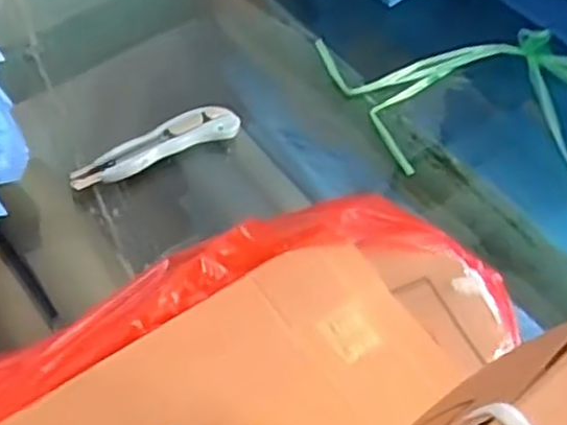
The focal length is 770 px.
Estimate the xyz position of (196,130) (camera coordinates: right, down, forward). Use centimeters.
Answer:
(-8.0, -7.6, 71.7)

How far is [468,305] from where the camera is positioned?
55.4cm

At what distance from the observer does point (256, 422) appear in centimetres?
47.3

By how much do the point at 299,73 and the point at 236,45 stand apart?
0.087 m

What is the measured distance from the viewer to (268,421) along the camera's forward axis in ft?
1.559

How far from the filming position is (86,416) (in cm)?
45.4

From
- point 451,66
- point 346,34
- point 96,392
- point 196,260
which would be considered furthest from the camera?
point 346,34

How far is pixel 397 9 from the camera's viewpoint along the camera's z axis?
972 mm

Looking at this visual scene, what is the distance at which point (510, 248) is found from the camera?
2.419ft

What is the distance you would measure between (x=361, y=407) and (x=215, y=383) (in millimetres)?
91

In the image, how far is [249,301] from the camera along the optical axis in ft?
1.690

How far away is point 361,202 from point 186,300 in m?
0.158

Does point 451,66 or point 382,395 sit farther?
point 451,66

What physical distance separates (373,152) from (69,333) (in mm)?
412

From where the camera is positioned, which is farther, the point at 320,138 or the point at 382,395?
the point at 320,138

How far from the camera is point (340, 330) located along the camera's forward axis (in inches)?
20.55

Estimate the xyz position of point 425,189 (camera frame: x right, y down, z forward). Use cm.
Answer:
(13.0, -2.1, 77.0)

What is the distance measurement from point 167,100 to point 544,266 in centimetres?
63.6

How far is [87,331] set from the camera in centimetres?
48.1

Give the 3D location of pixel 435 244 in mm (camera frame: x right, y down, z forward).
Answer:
(104, 23, 576)

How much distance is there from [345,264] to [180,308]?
0.116 metres

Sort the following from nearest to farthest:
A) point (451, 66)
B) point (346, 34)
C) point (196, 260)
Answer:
point (196, 260), point (451, 66), point (346, 34)
